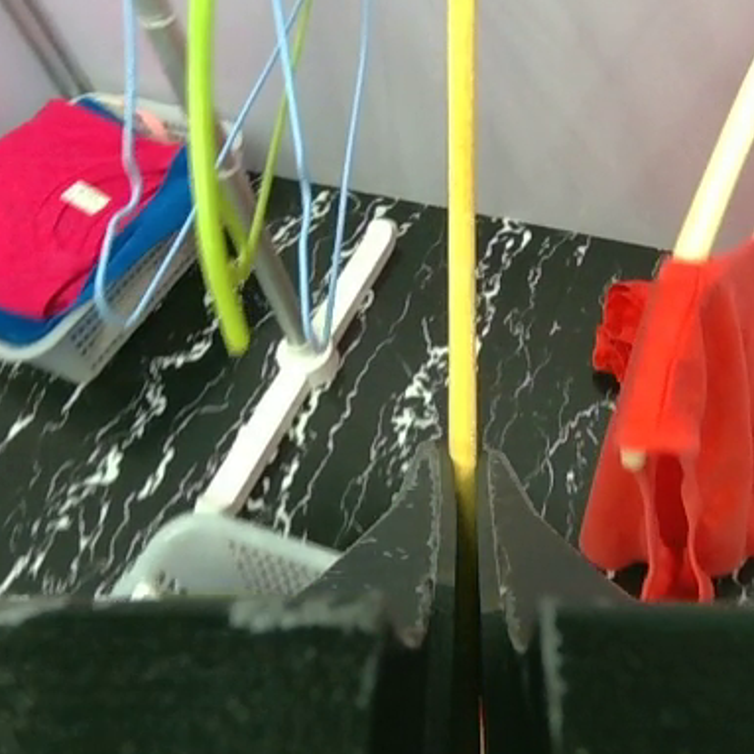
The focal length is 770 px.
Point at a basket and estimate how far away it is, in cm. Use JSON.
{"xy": [205, 556], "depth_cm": 58.5}
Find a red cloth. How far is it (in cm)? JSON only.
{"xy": [727, 337], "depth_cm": 28.6}
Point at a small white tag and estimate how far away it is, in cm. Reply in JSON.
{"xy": [83, 195], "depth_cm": 80.6}
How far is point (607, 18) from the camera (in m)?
0.627
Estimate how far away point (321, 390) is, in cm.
76.1
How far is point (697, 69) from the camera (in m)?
0.634
